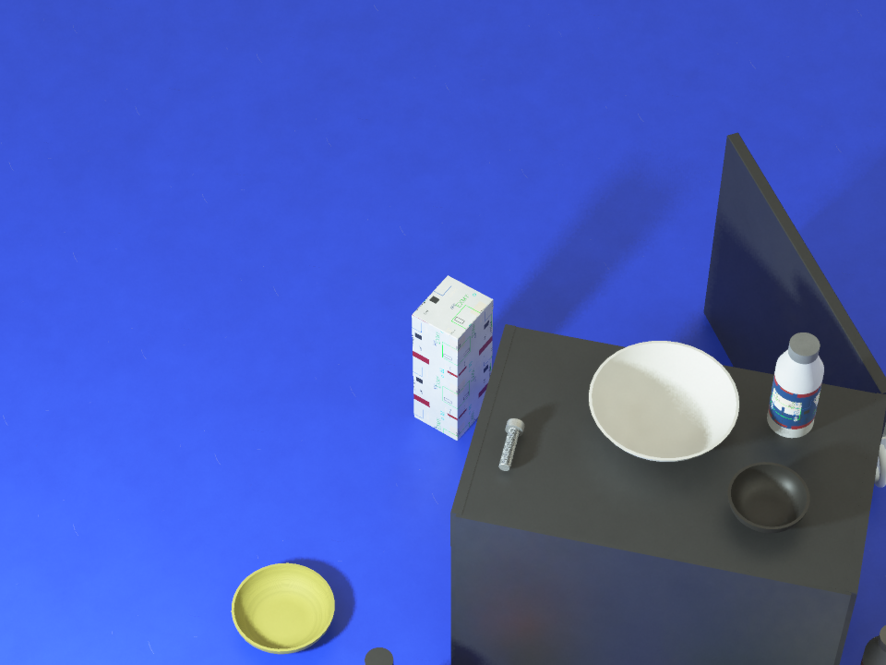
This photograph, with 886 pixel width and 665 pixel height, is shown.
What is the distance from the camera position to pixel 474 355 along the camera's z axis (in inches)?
104.66

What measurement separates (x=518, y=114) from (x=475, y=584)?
2.969 feet

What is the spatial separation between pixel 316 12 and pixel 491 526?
45.27 inches

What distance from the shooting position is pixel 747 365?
2758 mm

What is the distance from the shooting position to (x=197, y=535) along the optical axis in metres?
2.66

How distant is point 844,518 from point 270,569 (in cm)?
67.8

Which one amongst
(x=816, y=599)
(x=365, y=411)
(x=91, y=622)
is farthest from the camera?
(x=365, y=411)

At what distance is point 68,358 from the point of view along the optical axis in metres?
2.82

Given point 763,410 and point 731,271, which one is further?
point 731,271

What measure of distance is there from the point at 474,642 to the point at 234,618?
0.923 feet

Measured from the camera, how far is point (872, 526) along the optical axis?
104.80 inches

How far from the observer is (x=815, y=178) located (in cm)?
300.7

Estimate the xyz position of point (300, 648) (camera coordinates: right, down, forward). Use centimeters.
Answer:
(-15.8, 34.9, 252.8)

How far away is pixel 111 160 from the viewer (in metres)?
3.03

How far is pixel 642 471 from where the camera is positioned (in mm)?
2318

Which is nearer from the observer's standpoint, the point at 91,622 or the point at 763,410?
the point at 763,410

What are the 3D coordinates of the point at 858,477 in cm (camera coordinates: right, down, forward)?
(42.0, 14.6, 231.3)
